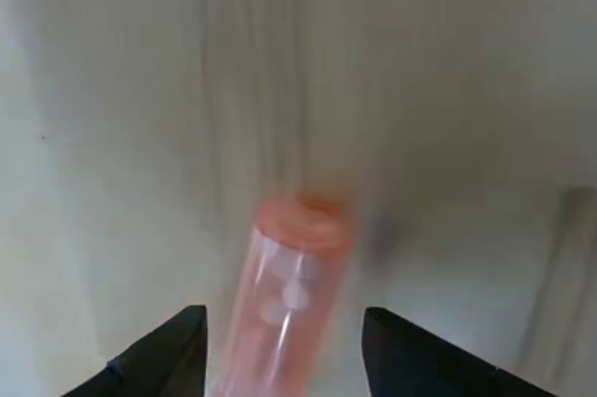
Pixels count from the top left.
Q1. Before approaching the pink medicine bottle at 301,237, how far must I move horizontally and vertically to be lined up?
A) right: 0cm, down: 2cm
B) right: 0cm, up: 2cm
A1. B)

